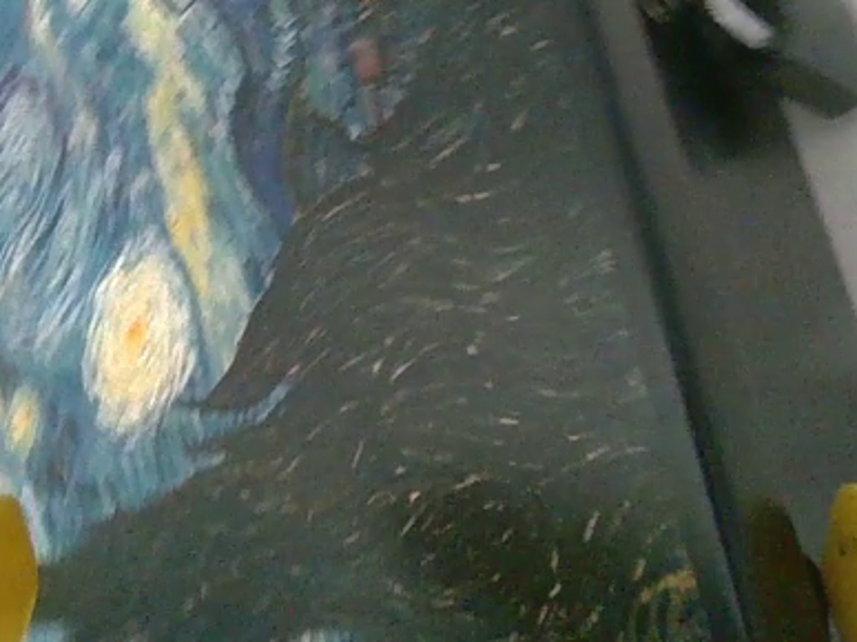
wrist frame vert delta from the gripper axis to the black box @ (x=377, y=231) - Up by 21 mm.
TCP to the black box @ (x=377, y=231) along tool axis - 30 mm.
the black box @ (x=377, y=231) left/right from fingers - Left by 6 mm.
